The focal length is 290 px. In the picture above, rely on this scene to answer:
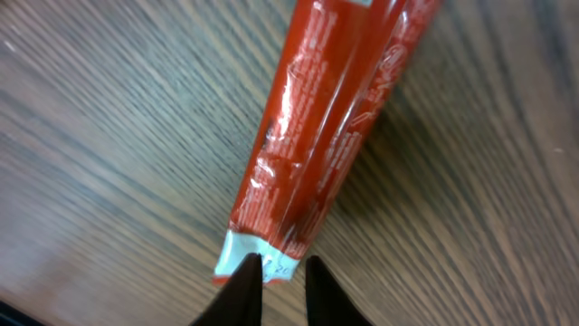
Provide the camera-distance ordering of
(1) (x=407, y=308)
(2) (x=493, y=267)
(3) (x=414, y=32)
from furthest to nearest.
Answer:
(1) (x=407, y=308) → (2) (x=493, y=267) → (3) (x=414, y=32)

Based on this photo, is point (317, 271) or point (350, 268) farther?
point (350, 268)

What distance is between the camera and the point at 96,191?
0.419 feet

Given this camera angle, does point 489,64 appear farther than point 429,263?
No

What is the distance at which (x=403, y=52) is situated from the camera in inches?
2.55

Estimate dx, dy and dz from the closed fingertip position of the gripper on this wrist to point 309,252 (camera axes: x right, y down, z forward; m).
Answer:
(0.010, 0.003, 0.029)

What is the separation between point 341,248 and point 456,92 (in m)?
0.07

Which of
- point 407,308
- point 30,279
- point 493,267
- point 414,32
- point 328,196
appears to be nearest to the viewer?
point 414,32

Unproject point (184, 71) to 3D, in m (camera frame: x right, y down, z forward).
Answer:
(-0.031, -0.027, 0.089)

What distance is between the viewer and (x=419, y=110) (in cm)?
8.2

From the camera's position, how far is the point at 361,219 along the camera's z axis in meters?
0.11

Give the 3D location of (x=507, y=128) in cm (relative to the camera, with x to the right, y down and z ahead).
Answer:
(6.1, -0.9, 8.0)

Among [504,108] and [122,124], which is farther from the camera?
[122,124]

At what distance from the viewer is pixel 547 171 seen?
0.277ft

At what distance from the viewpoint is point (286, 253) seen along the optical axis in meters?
0.10

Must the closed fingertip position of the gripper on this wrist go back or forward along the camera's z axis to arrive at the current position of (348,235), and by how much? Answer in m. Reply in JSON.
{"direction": "forward", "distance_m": 0.019}

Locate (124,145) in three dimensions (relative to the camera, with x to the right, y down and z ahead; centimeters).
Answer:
(-6.1, -0.6, 11.0)

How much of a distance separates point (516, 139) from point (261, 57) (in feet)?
0.24

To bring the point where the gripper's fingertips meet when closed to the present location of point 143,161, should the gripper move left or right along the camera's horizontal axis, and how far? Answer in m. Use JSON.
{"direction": "left", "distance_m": 0.055}

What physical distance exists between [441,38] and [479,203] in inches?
2.19

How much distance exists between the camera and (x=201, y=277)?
0.15 m

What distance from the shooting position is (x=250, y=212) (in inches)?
3.74

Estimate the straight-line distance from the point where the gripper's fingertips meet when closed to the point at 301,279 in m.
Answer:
0.04

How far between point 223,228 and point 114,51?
0.08 meters

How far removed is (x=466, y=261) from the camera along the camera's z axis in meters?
0.11

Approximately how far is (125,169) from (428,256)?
12.4 centimetres

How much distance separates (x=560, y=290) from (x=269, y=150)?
12.2 cm
